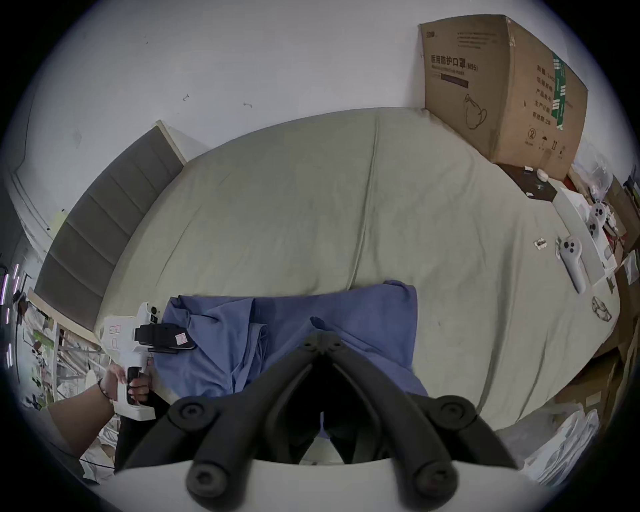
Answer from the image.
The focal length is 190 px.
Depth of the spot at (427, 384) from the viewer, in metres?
0.168
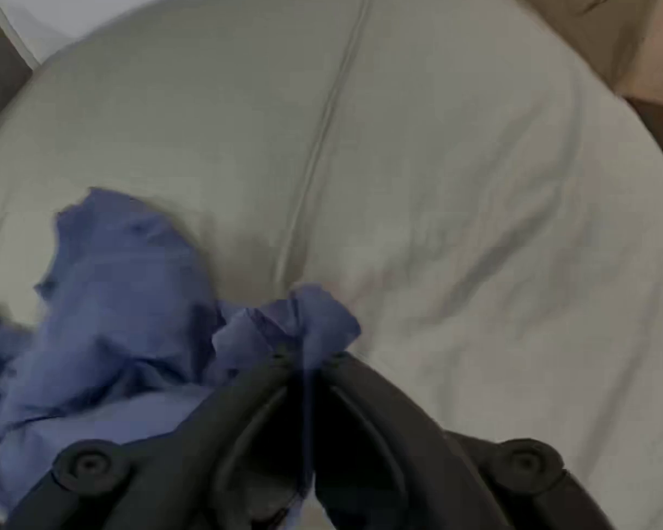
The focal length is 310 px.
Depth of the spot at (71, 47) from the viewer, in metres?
0.560
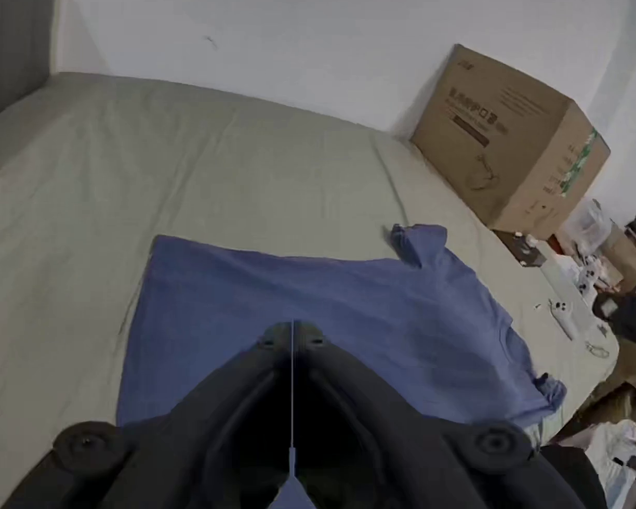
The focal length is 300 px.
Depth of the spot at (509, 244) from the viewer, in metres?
0.854
